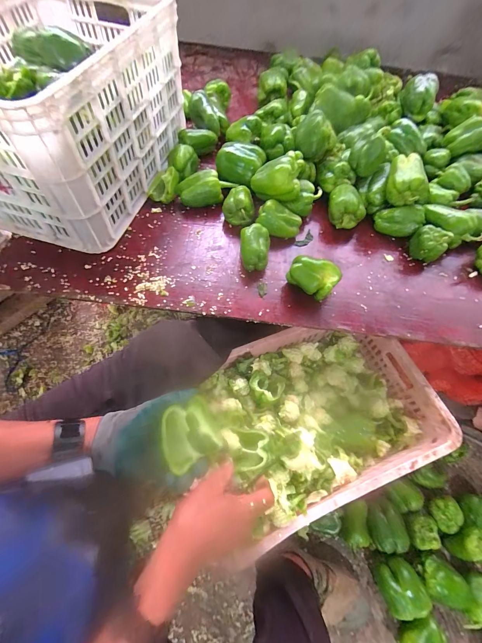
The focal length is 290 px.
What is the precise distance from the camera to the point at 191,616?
63.4 cm

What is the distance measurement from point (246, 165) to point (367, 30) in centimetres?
82.7

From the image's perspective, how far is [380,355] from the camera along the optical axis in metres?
0.722

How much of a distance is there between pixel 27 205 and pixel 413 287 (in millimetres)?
811

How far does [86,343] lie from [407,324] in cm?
88.4

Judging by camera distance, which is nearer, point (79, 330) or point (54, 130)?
point (54, 130)

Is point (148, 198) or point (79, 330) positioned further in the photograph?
point (79, 330)

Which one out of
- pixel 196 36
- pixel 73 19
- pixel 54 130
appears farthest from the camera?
pixel 196 36

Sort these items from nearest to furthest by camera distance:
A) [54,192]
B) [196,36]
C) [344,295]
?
[54,192] → [344,295] → [196,36]

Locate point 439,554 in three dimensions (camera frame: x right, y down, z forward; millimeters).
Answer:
(466, 548, 673)

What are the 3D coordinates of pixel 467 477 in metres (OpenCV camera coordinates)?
(0.641, 0.441, 0.810)

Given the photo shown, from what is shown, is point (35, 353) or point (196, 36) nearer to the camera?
point (35, 353)

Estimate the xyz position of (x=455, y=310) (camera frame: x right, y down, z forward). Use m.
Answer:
(0.465, -0.023, 0.620)

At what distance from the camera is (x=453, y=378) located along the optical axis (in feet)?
2.524

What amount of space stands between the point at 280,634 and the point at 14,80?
1028 mm

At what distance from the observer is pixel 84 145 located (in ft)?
1.588

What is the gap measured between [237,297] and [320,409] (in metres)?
0.311

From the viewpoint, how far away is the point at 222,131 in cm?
79.6

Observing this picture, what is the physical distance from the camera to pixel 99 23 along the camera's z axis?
669mm

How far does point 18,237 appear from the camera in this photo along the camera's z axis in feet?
2.067

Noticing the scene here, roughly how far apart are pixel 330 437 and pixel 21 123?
0.735m

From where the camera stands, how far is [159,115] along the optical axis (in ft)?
2.165

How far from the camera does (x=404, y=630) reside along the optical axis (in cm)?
61.9
